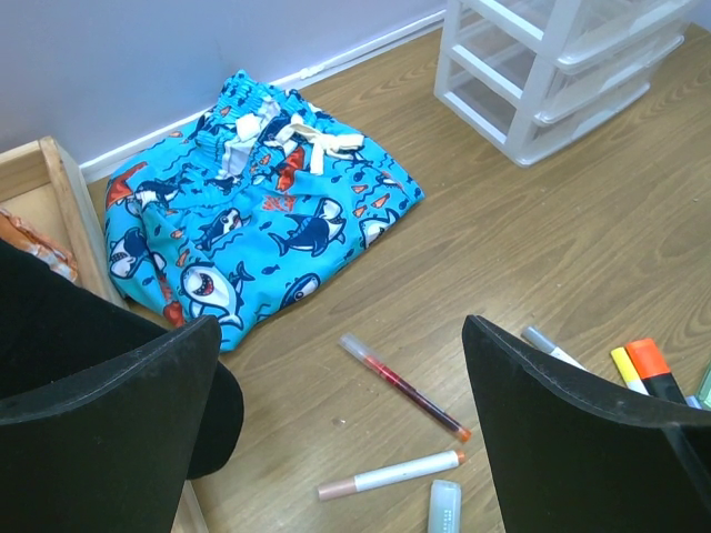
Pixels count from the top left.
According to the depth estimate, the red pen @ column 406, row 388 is 15.2 inches from the camera.
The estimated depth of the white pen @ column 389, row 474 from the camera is 13.9 inches.
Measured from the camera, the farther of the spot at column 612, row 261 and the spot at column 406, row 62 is the spot at column 406, row 62.
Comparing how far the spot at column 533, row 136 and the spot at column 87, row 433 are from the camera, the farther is the spot at column 533, row 136.
